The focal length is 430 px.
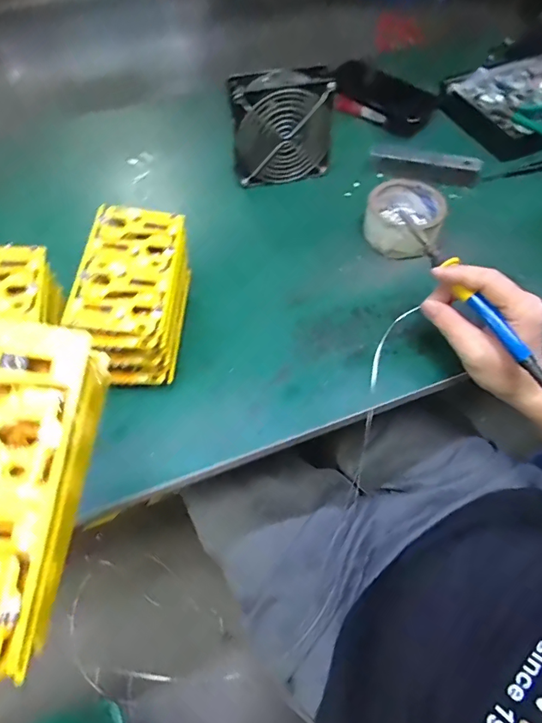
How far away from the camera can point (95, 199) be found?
1.553 metres

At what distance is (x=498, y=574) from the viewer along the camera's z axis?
1.212ft

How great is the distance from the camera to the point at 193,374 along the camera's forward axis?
0.427m

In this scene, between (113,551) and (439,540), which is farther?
(113,551)

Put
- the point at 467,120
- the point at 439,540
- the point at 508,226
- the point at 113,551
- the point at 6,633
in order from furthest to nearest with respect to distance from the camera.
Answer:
1. the point at 113,551
2. the point at 467,120
3. the point at 508,226
4. the point at 439,540
5. the point at 6,633

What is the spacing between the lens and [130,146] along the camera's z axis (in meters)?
1.503

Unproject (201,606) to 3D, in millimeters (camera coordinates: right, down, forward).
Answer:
(-154, 542, 959)

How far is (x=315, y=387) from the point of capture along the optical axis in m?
0.426

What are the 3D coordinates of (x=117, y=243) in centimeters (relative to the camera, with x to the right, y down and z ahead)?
(-14.0, -10.7, 39.6)

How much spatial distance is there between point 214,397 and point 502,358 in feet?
0.843

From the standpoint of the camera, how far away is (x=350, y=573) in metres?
0.474

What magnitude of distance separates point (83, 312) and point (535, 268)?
19.97 inches

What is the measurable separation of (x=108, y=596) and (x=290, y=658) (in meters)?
0.641

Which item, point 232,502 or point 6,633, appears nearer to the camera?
point 6,633

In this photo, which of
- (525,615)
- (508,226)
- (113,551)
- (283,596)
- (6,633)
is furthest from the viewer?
(113,551)

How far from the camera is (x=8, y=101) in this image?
1844 millimetres

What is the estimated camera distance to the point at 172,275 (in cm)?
39.0

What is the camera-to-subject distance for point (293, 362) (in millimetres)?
440

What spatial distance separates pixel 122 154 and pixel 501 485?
153.2 cm

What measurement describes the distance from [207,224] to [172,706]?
1.456 meters

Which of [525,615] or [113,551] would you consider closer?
[525,615]

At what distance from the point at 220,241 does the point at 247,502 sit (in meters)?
1.348

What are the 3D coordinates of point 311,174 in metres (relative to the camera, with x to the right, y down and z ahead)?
(0.055, -0.254, 0.590)
